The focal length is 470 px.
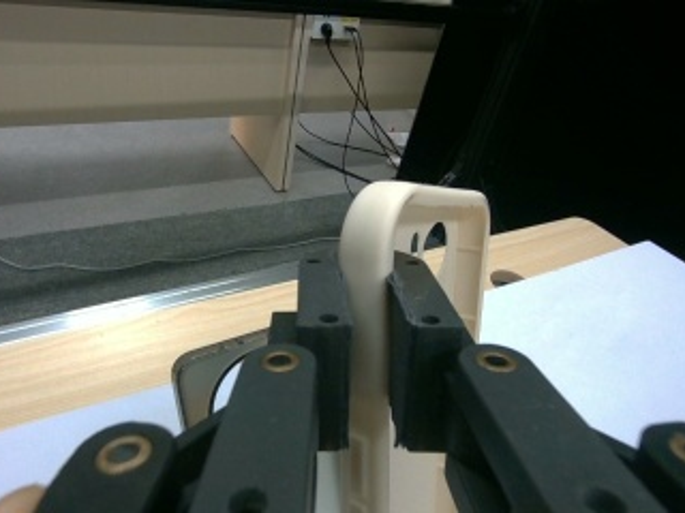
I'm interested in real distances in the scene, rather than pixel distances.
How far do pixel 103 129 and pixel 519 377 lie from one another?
7.934ft

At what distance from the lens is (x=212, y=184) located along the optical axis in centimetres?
187.7

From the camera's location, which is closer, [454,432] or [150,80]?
[454,432]

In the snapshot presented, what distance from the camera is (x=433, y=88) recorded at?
4.907ft

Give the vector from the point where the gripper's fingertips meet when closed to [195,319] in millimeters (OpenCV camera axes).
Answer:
(-143, 52, 320)

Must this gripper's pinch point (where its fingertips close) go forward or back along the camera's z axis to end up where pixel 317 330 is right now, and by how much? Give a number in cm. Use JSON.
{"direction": "back", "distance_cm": 3.5}

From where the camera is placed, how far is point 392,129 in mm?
2116

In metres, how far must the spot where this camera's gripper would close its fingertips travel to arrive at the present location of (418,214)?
0.04

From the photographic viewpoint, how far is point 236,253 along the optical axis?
61.60 inches

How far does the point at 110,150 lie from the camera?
1.97 m

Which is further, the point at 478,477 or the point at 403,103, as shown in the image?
the point at 403,103

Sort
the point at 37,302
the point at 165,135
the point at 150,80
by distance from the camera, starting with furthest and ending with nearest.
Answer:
the point at 165,135
the point at 150,80
the point at 37,302

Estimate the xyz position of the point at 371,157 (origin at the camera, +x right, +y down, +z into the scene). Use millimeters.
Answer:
(137, -483, 2270)

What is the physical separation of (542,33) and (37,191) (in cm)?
176.2

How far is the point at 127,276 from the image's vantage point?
54.81 inches

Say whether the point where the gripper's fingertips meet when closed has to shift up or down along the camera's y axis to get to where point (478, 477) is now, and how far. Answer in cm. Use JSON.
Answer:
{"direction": "down", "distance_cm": 2.5}

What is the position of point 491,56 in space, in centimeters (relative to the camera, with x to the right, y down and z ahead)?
(44.2, -59.7, 140.3)

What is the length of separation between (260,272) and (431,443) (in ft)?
4.76

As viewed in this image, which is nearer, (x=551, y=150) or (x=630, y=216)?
(x=630, y=216)

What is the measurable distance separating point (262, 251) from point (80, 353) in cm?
122.0

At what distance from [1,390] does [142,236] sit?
50.78 inches

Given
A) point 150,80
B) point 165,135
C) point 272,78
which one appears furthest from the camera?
point 165,135

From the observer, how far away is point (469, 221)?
0.17m

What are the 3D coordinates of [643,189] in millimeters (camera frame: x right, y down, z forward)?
(716, -161, 1136)

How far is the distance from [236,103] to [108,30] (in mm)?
446

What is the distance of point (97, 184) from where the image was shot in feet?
5.75

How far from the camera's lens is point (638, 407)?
410mm
